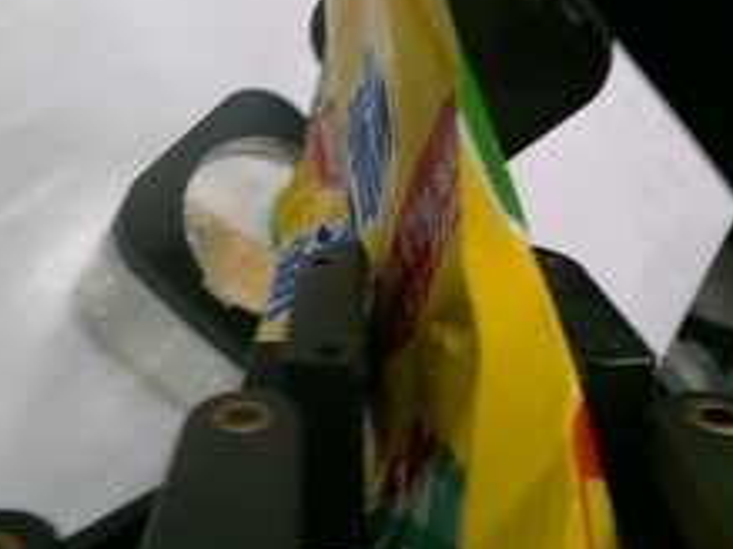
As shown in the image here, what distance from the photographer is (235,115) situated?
8.59 inches

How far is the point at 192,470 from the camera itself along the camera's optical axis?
6.6 cm

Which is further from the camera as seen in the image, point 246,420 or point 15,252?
point 15,252

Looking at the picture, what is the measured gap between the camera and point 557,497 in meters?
0.068

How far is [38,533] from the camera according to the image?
6.2 cm

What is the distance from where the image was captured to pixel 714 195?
0.482m

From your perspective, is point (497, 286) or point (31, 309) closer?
point (497, 286)

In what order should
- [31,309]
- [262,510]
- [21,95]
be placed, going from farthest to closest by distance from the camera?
1. [21,95]
2. [31,309]
3. [262,510]

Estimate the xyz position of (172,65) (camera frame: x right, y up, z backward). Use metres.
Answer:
(-0.082, 0.088, -0.307)

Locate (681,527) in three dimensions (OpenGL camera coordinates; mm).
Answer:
(30, -24, -68)

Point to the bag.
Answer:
(440, 145)

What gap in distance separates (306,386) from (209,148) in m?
0.146

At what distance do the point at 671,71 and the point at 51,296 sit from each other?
1.075 meters

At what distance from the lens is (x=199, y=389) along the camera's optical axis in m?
0.268

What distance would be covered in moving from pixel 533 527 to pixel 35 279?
0.228 meters

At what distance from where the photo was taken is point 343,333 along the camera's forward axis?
85 mm

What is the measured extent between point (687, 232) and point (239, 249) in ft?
0.984

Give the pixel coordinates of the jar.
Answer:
[222,229]

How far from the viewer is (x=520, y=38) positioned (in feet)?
0.648
